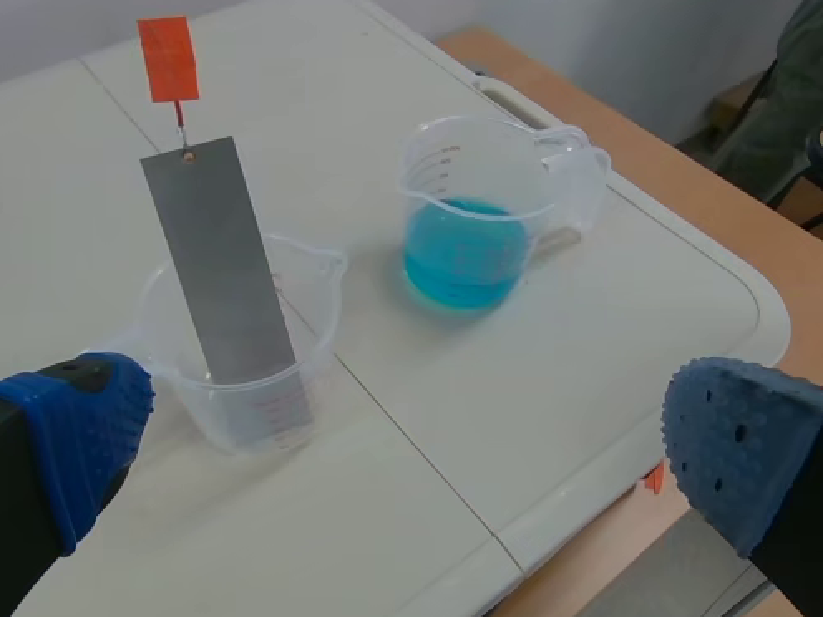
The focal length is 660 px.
Grasp planning: width of the blue solution? In cm, please. No need to be exact. Write numbers in words. -> seven centimetres
In this picture, how far from the camera is the blue solution? In cm, please. No need to be exact. Write numbers in words. -> thirty-seven centimetres
